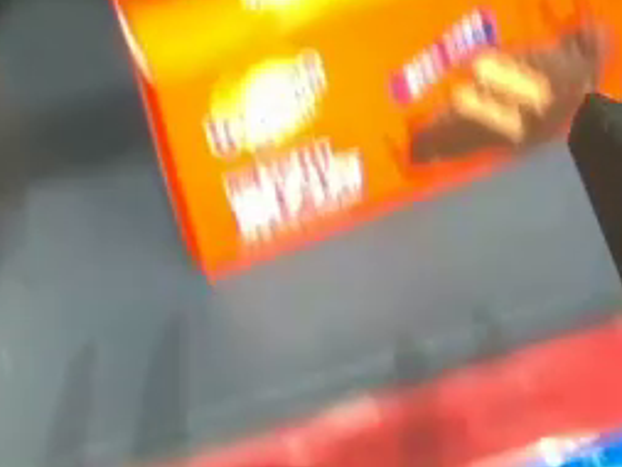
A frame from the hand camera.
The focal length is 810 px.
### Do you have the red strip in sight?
Yep.

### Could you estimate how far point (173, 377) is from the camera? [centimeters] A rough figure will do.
27 centimetres.

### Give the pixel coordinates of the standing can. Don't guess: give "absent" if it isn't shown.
absent

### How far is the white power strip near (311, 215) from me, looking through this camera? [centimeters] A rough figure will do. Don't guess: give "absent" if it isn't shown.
absent

